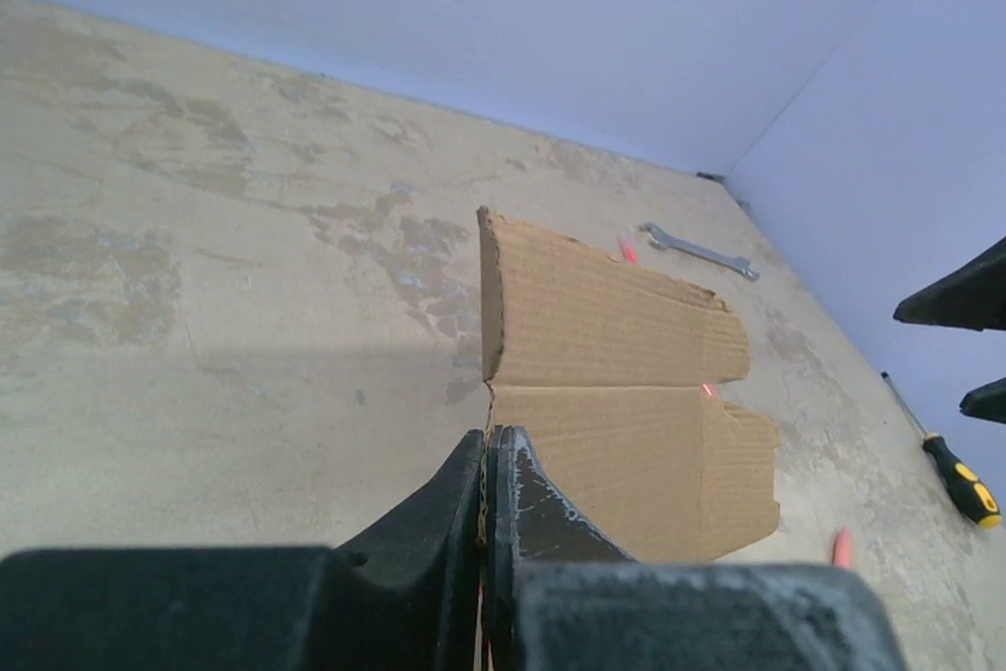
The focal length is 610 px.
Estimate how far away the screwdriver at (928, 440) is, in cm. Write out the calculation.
Real span ≈ 19.0 cm
Endpoints: (882, 377), (992, 525)
Apparent span = √((992 - 882)² + (525 - 377)²) = 184 px
Depth = focal length · real span / apparent span = 610 · 19.0 / 184 = 63.0 cm
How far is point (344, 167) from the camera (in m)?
0.454
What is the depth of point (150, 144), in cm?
36.9
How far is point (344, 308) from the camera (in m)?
0.363
